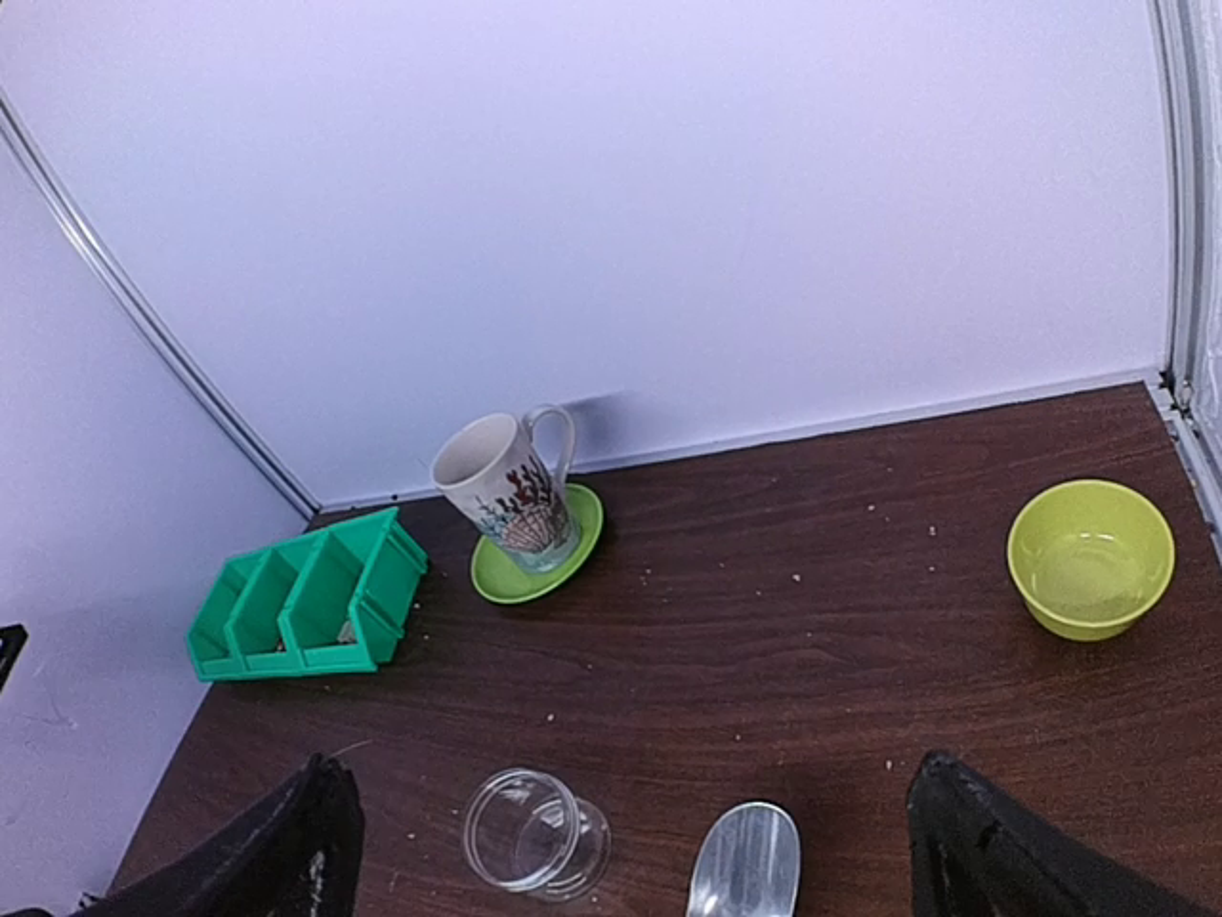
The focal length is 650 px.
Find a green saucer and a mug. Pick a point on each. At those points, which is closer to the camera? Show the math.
Green saucer: at (499, 577), depth: about 63.4 cm
Mug: at (489, 472), depth: about 53.0 cm
Comparison: 53.0 < 63.4
Answer: mug
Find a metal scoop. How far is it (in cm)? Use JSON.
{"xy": [749, 864], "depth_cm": 29.0}
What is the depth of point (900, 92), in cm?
38.0
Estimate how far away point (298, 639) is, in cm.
62.6
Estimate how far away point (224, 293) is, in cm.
71.1
